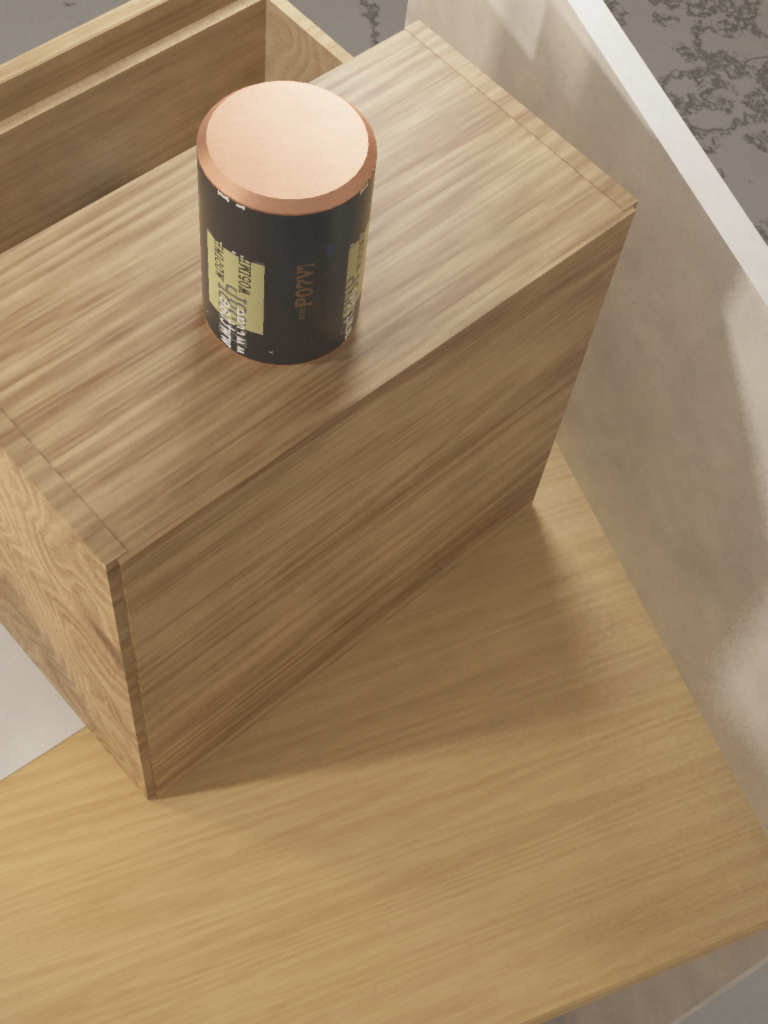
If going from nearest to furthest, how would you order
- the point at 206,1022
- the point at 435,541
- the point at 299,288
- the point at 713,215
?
1. the point at 299,288
2. the point at 713,215
3. the point at 206,1022
4. the point at 435,541

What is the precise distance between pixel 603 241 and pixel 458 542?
0.856 feet

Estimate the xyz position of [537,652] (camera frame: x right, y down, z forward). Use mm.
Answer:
(102, 93, 920)

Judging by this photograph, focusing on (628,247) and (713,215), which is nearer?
(713,215)

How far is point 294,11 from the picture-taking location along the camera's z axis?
32.29 inches

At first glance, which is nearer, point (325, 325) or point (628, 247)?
point (325, 325)

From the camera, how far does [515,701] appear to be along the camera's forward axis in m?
0.901

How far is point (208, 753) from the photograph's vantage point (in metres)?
0.851

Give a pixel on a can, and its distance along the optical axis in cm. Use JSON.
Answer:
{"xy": [284, 220], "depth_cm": 55.3}

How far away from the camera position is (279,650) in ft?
2.651

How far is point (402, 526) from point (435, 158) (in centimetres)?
21.1

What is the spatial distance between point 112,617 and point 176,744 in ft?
0.619

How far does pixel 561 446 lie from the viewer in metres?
0.999

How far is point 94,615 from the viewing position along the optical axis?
65.7 cm

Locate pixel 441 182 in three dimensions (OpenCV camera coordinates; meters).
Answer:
(0.029, -0.169, 0.710)

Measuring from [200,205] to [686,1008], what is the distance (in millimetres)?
783

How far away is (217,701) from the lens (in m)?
0.795

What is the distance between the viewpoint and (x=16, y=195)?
0.794 metres
